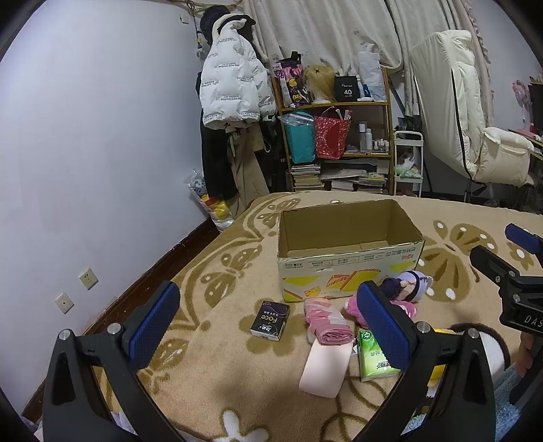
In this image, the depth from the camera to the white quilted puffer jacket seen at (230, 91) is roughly 87.9 centimeters.
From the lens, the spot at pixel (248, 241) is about 56.1 centimeters away.
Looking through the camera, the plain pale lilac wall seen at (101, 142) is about 75.7 centimeters away.
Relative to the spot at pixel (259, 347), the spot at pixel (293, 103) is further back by 84.2 centimeters.
